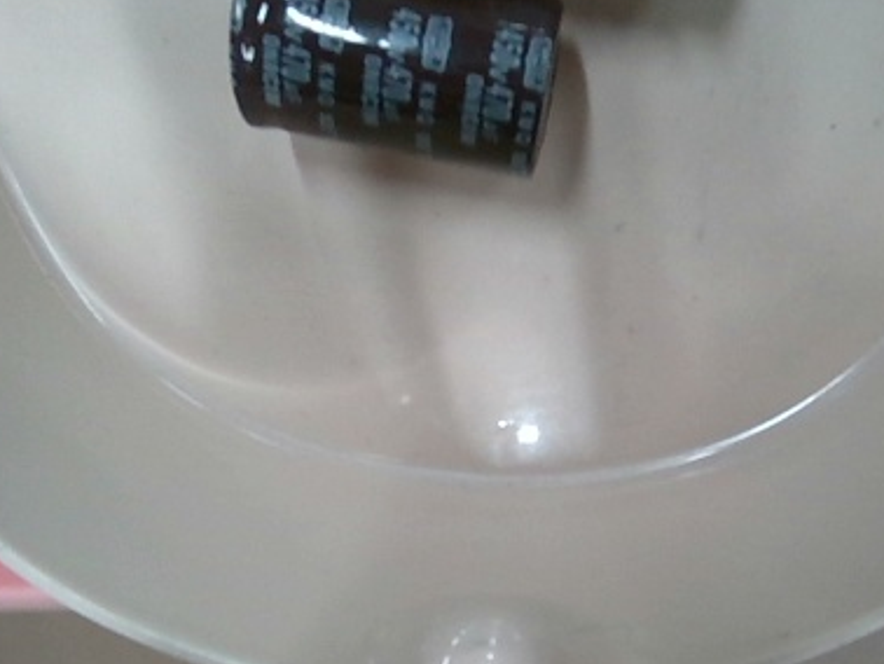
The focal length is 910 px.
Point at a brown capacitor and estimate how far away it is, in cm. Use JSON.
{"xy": [398, 92], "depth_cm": 15.5}
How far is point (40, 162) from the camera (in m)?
0.168
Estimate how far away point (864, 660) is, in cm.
46.8
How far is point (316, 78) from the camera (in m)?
0.155
